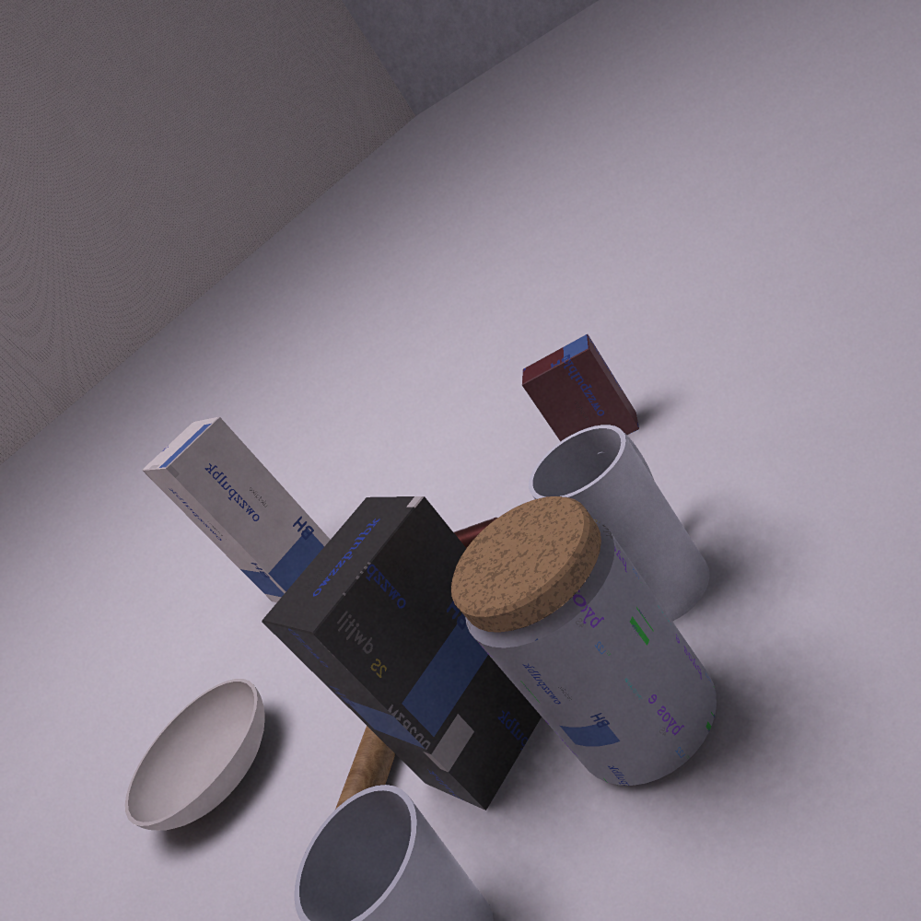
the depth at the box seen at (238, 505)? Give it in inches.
about 30.0 inches
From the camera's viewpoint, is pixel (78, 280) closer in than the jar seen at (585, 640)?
no
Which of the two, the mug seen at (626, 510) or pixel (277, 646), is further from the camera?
pixel (277, 646)
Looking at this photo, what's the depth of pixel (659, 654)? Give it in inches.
about 15.4 inches
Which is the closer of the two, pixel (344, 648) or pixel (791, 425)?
pixel (344, 648)
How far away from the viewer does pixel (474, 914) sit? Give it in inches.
about 15.5 inches
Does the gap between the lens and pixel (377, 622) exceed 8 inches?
yes
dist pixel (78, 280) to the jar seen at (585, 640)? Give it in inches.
about 155.4 inches
